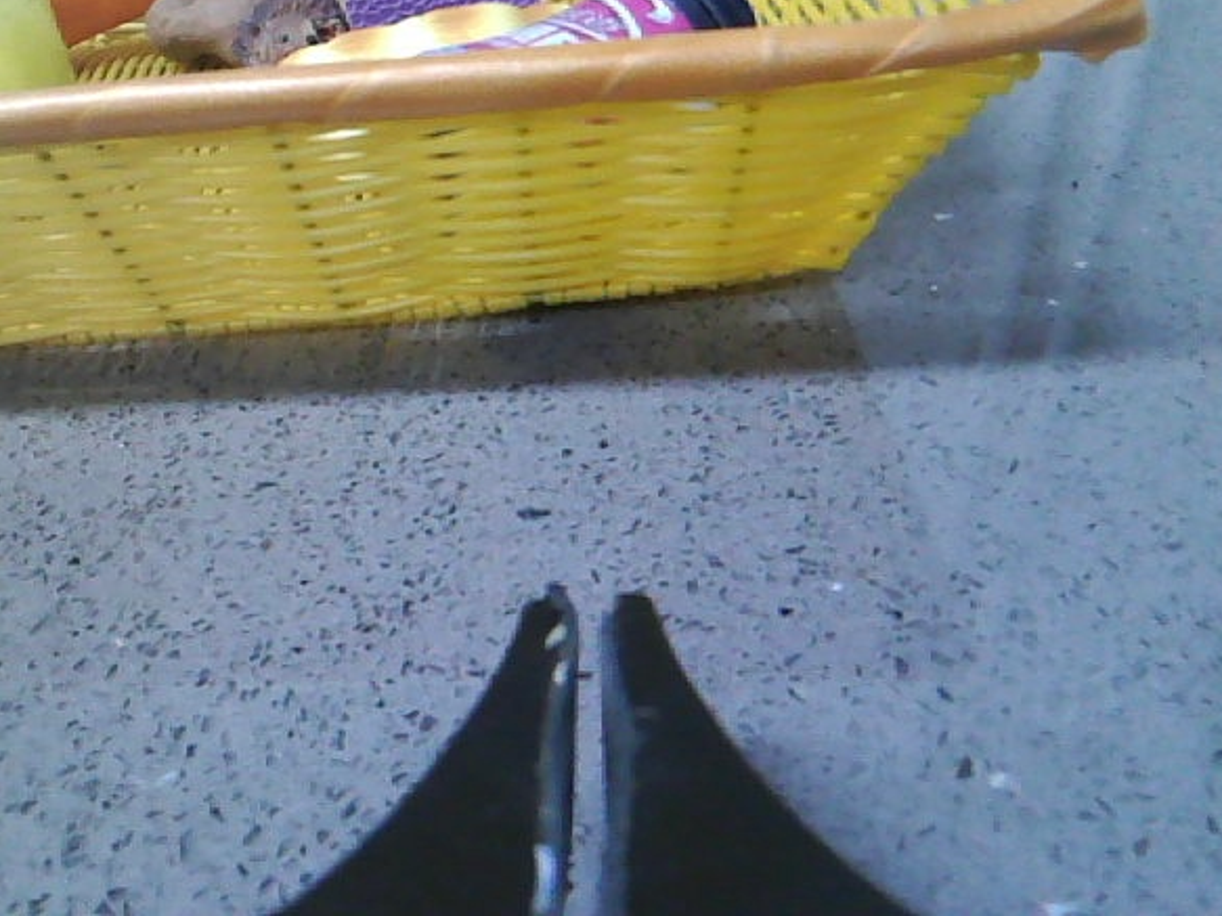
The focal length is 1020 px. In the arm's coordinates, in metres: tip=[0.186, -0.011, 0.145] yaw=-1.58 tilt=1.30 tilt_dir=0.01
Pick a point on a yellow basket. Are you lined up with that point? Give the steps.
Yellow basket: at (145, 198)
Spot straight below the gripper: (612, 855)
Offset right in the image ≈ -0.075 m
Offset up in the image ≈ 0.099 m
Image right, in the arm's axes = (cos(yaw), sin(yaw)) = (cos(-1.58), sin(-1.58)) = (-0.009, -1.000)
Image up, in the arm's axes = (-sin(yaw), cos(yaw)) = (1.000, -0.009)
Move = offset right * image right + offset up * image up = -0.075 * (-0.009, -1.000) + 0.099 * (1.000, -0.009) = (0.100, 0.074) m
New position = tip + move = (0.186, -0.011) + (0.100, 0.074) = (0.286, 0.063) m
Distance to move = sqrt(0.100^2 + 0.074^2) = 0.124 m
Lined up (within 0.02 m)? 0.124 >= 0.02, so no
